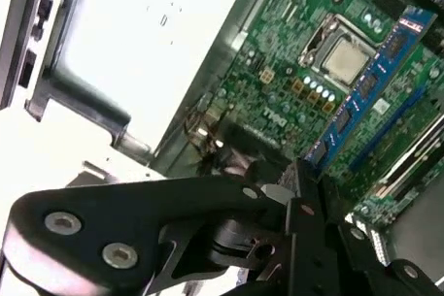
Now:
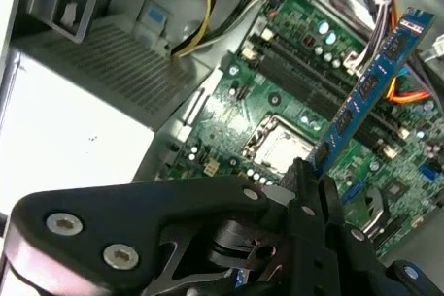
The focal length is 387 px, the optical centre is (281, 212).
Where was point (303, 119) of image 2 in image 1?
[366, 19]
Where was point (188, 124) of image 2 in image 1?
[244, 30]
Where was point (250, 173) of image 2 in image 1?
[307, 81]
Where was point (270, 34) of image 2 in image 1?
out of view
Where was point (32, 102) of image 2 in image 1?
out of view
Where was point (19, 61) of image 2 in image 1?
out of view
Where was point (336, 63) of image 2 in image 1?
out of view
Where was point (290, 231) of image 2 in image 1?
on the gripper
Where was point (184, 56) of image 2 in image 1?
out of view
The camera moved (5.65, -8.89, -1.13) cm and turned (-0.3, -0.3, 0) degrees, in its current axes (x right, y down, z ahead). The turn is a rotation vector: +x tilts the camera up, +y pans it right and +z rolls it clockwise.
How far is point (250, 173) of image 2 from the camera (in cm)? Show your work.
In image 1: (307, 81)
Lens distortion: small
Without the rotation = (307, 81) rotated by (0.3, 0.3, 0) degrees = (309, 79)
Disparity in y = 79 − 173 = -94 px
Pixels from centre = 79 − 212 = -133 px
Depth = (focal length × move down − pixels from centre × move ahead) ÷ disparity = (387 × (-8.89) − (-133) × (-1.13)) ÷ (-94) = (-3440.43 − 150.29) ÷ (-94) = -3590.72 ÷ (-94) = 38.2 cm
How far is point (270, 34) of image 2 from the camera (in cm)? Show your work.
In image 1: out of view, so can't triangulate
Estimated depth ≈ 29.6 cm
